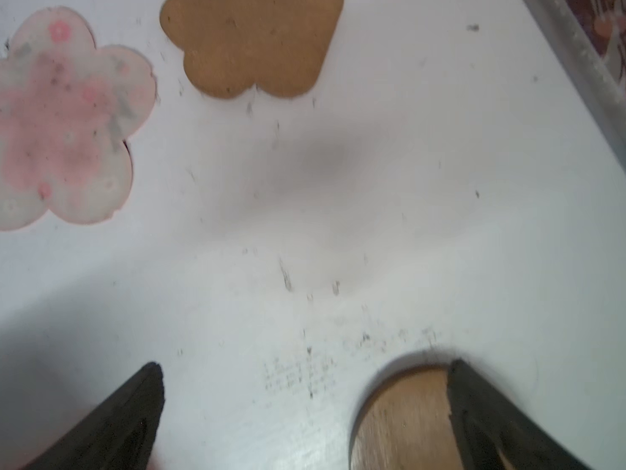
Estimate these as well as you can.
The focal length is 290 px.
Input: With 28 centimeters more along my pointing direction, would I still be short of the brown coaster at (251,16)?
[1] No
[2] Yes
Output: 1
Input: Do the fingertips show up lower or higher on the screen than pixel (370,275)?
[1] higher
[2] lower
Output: 2
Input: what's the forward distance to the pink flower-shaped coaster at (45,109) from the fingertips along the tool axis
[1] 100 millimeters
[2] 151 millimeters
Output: 2
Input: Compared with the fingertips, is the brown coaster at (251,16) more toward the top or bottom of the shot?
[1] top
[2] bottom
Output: 1
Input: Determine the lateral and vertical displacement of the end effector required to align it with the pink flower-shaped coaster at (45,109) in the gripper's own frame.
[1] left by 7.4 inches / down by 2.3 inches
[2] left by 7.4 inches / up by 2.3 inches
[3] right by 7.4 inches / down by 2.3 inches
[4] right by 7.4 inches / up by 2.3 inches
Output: 2
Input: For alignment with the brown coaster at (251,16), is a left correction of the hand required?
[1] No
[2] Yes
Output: 2
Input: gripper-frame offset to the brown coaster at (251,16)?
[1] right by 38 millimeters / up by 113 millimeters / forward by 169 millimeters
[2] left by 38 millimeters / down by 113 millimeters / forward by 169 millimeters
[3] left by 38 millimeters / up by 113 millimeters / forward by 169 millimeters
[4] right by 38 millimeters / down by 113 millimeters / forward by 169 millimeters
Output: 3
